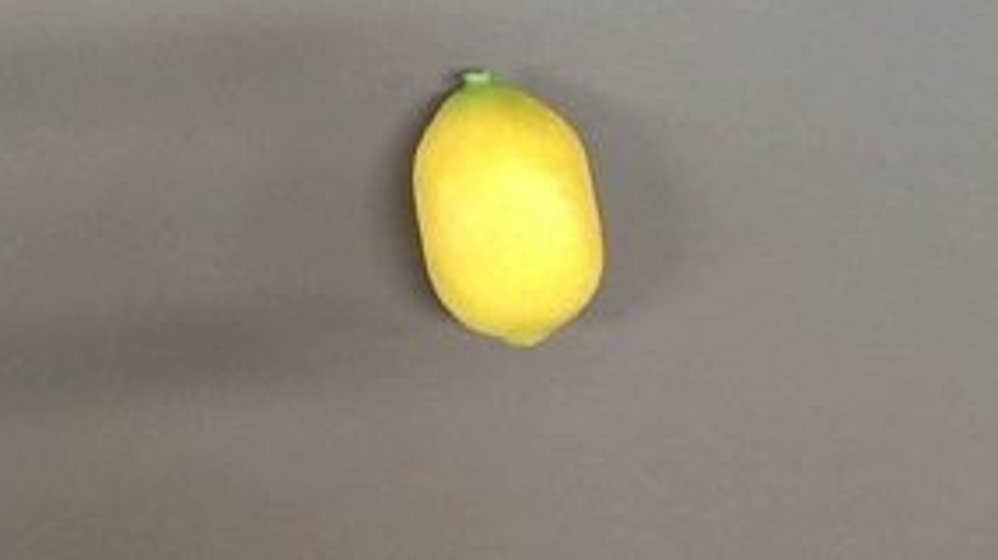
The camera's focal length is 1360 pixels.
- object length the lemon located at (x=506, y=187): 92 mm
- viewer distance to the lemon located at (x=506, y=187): 427 mm
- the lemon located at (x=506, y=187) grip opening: 58 mm
